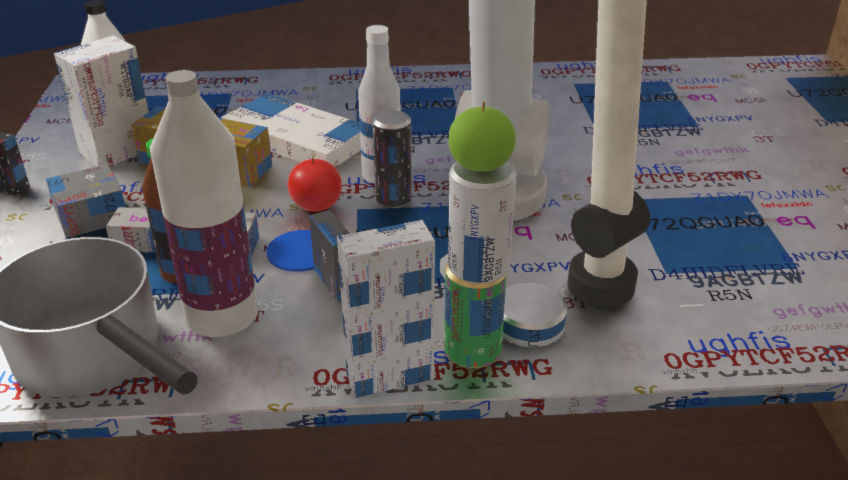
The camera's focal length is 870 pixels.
Can you tell how far the box @ [103, 98] is from the camera? (Unit: cm) -> 129 centimeters.
Can you tell how far the coaster @ [292, 251] is from the camera? (Unit: cm) -> 116 centimeters.
Can you tell how far the pot @ [77, 298] is from the camera? (Unit: cm) -> 106 centimeters.
Can you tell how far point [280, 165] is from the camera? (Unit: cm) -> 135 centimeters.
Can you tell how far point [579, 173] is from the camera? (Unit: cm) -> 133 centimeters.
Can you tell how far point [21, 289] is from the camera? (Unit: cm) -> 100 centimeters.
So how far away from us is point [283, 260] in this picture? (Unit: cm) -> 114 centimeters.
